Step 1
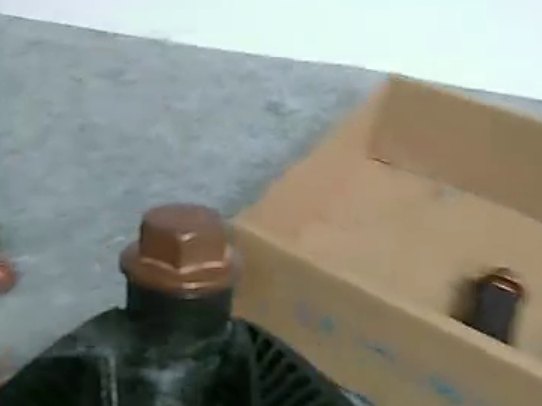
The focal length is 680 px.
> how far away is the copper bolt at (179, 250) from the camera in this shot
about 10.8 cm
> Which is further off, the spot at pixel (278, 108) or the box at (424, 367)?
the spot at pixel (278, 108)
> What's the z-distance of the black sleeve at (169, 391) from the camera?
about 10.9 cm
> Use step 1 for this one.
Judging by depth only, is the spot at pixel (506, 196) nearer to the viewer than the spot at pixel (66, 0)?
yes
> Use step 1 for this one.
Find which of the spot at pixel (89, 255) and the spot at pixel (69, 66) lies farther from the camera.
the spot at pixel (69, 66)
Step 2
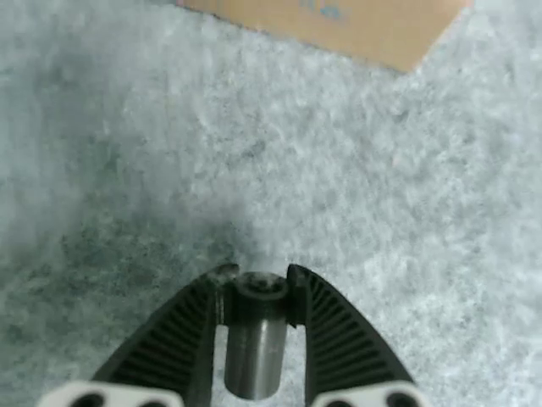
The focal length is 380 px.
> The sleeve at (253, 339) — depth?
about 11.0 cm
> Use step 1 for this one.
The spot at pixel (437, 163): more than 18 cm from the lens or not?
yes
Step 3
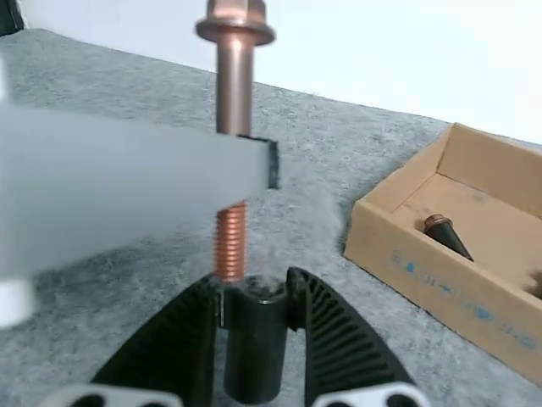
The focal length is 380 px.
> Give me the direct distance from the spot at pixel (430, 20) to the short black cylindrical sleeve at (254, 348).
about 39.0 cm
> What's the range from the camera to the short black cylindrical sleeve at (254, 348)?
about 11.1 cm
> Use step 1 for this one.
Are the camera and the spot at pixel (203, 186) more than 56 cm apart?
no
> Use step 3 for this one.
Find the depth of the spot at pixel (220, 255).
about 10.8 cm
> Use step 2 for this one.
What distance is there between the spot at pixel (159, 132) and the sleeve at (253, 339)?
about 9.1 cm
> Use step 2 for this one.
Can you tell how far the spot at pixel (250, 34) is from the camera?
about 16.1 cm
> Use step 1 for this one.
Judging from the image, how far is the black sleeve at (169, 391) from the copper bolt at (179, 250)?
about 2.3 cm
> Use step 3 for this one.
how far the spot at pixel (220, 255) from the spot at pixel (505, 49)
about 39.1 cm
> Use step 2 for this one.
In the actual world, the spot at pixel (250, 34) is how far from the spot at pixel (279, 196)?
about 7.0 cm
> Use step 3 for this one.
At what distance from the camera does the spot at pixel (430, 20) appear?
about 38.7 cm
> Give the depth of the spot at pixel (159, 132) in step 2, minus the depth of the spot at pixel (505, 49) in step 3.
-21.7 cm
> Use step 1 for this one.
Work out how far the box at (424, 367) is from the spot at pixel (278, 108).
about 22.8 cm
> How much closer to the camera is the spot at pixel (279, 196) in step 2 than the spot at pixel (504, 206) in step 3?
16.8 cm
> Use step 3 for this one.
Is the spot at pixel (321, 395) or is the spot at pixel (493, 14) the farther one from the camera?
the spot at pixel (493, 14)
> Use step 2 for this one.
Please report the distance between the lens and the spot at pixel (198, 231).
about 15.0 cm
